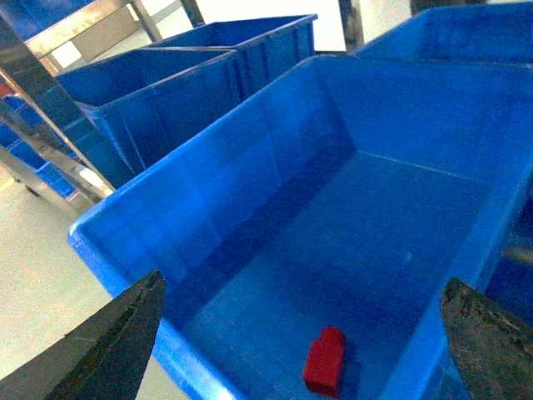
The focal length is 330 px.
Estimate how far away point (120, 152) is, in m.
0.62
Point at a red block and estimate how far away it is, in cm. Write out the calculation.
Pixel: (325, 364)
Edge pixels: (307, 358), (343, 363)
Size in the image = √((343 - 307)² + (363 - 358)²) = 36 px
Physical size ≈ 3.3 cm
Distance from the camera = focal length × physical size / size in the image = 330 × 3.3 / 36 = 30.2 cm
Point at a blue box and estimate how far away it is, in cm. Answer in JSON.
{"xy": [151, 97], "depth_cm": 61.1}
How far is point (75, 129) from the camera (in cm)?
43.5
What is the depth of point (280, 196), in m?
0.53
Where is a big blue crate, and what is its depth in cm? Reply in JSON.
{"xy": [363, 182], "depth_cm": 51.0}
